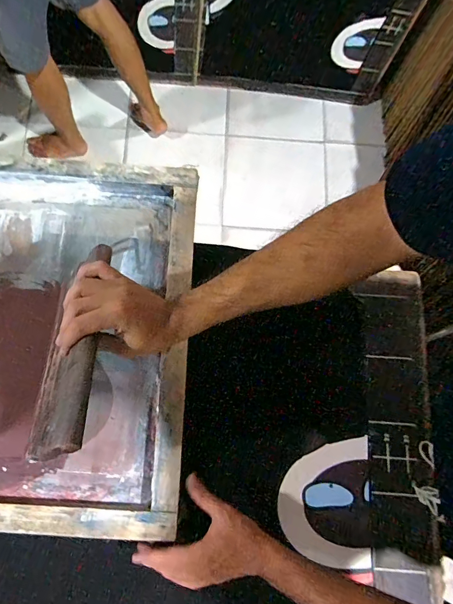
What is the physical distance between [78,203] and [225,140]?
44.53 inches

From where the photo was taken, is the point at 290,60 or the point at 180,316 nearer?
the point at 180,316

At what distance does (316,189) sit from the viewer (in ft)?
5.443

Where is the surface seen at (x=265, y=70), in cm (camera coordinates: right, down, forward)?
(12.7, -90.3, 168.5)

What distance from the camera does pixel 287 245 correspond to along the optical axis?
0.412 metres

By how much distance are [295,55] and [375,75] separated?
1.074 feet

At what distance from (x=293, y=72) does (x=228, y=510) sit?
1720 mm

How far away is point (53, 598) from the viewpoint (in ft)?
1.480

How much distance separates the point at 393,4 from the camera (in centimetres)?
148.5

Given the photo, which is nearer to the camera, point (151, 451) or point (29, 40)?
point (151, 451)

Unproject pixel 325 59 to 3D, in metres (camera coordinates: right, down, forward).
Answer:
(0.351, -0.908, 1.659)

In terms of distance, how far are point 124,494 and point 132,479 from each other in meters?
0.023

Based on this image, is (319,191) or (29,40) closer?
(29,40)

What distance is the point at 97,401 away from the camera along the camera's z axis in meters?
0.528

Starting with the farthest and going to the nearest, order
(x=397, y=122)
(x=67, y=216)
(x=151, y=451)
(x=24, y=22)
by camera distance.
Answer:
(x=397, y=122), (x=24, y=22), (x=67, y=216), (x=151, y=451)

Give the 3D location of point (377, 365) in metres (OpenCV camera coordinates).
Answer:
(0.227, 0.109, 0.627)

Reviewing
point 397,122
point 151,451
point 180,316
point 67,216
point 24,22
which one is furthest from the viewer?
point 397,122

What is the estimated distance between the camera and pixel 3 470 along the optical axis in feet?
1.565

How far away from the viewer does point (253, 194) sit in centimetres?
161.3

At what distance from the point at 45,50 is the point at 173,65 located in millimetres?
627

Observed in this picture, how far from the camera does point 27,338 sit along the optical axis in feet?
1.845

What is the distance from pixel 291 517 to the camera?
529 mm

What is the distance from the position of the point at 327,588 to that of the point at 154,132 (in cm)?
159.8
